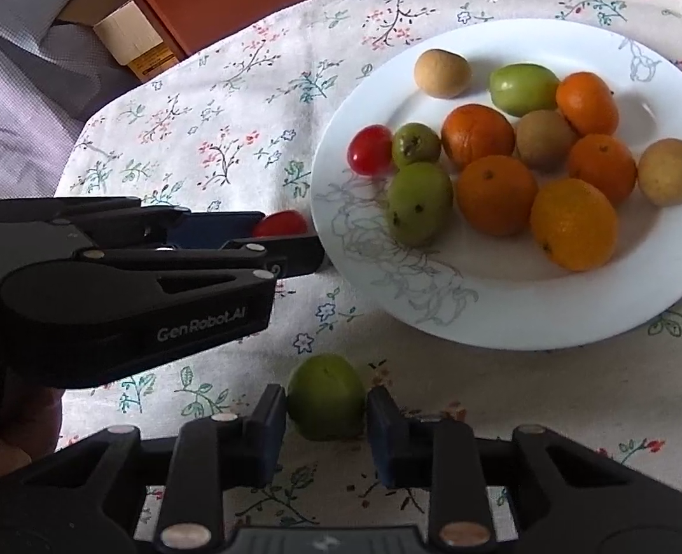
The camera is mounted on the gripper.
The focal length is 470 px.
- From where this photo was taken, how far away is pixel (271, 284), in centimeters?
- Close to 15.1 centimeters.
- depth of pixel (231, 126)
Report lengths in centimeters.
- Looks like 31.9 centimeters.
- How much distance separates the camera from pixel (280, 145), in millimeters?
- Around 279 millimeters.
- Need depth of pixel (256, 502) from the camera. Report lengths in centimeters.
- I'd estimate 17.4 centimeters.
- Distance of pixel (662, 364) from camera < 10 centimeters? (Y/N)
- N
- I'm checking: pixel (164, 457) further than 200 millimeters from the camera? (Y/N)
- N
